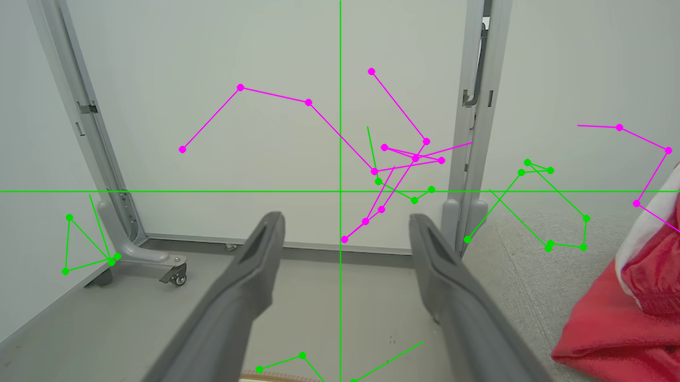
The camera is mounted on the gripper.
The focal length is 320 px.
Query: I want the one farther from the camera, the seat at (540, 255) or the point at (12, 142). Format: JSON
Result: {"result": "point at (12, 142)"}
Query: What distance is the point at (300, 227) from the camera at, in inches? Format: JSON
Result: {"result_in": 35.6}
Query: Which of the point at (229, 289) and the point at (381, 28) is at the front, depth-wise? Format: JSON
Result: {"result": "point at (229, 289)"}
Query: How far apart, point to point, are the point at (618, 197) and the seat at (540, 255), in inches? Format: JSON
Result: {"result_in": 20.1}
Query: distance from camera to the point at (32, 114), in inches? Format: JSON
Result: {"result_in": 25.9}
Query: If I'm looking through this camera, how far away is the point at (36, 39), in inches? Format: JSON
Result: {"result_in": 25.8}
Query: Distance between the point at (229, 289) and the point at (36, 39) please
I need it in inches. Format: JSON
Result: {"result_in": 37.0}
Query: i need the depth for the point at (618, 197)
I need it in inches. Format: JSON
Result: {"result_in": 28.4}
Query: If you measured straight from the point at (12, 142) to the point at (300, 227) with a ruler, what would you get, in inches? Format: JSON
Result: {"result_in": 26.7}
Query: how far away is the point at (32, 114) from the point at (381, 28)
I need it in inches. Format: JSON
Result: {"result_in": 31.1}
